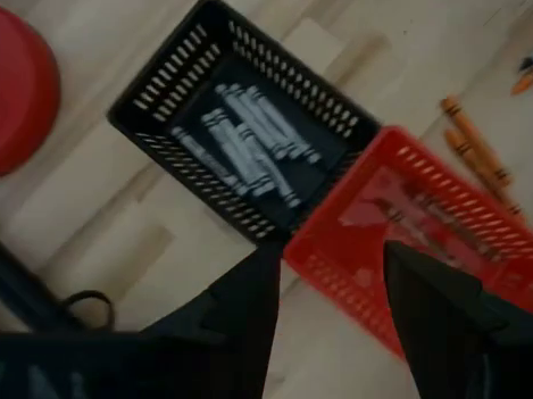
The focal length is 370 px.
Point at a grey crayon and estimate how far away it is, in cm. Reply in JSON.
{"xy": [203, 156], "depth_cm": 28.4}
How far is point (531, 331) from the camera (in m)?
0.058
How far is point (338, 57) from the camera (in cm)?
29.5
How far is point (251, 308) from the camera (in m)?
0.068
